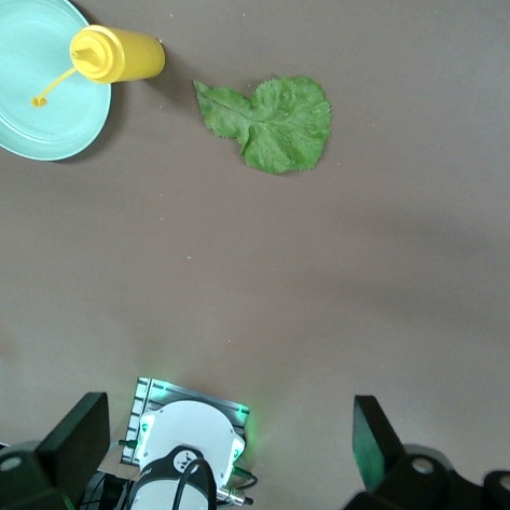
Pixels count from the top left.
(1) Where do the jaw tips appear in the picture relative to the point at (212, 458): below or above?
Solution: In the picture, the jaw tips are above the point at (212, 458).
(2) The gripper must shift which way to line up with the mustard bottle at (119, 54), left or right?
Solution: Left, I think.
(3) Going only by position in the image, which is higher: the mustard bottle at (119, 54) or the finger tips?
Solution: In the image, the mustard bottle at (119, 54) appears higher than the finger tips.
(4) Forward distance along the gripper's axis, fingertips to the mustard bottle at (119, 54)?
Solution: Close to 22.7 cm.
